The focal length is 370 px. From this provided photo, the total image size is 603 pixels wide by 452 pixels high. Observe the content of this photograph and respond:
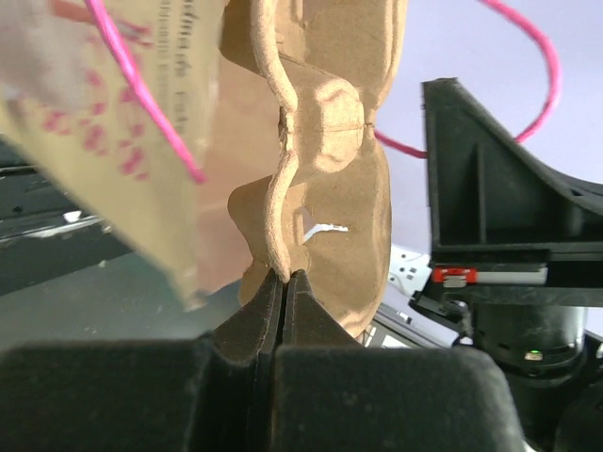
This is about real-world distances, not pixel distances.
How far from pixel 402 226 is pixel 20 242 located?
618 mm

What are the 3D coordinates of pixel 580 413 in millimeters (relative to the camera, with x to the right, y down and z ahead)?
(141, 94, 186)

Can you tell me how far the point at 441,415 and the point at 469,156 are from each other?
0.168m

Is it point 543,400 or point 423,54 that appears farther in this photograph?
point 423,54

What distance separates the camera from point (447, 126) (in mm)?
174

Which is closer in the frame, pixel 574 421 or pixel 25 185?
pixel 574 421

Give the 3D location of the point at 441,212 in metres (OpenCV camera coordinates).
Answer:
(0.070, -0.009, 0.186)

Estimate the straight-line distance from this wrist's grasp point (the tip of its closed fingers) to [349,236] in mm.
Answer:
34

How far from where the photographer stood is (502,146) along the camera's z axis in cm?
17.0

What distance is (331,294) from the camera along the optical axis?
0.529 feet

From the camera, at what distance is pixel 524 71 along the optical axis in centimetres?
57.3

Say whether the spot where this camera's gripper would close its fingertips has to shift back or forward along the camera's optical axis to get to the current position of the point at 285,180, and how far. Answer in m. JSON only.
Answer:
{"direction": "back", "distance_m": 0.021}

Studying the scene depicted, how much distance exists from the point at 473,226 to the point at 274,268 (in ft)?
0.360

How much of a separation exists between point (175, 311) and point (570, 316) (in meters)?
0.558

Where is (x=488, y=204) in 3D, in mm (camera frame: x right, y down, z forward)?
(90, -13, 179)

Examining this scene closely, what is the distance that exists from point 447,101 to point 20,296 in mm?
431

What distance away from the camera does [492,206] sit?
0.179m

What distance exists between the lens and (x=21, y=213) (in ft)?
1.126

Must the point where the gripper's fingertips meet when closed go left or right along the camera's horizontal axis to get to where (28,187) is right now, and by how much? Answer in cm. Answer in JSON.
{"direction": "left", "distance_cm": 25.0}

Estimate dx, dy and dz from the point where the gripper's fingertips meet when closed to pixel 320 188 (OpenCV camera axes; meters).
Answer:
(0.014, -0.037, 0.012)

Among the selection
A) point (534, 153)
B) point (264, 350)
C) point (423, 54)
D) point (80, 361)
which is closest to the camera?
point (80, 361)

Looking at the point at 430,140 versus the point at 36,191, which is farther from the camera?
the point at 36,191

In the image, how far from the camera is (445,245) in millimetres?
187

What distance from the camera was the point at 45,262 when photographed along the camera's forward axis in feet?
1.248

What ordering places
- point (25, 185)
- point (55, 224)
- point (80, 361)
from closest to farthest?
point (80, 361) < point (25, 185) < point (55, 224)

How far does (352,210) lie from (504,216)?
7.9 centimetres

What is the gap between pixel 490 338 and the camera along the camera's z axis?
0.205 meters
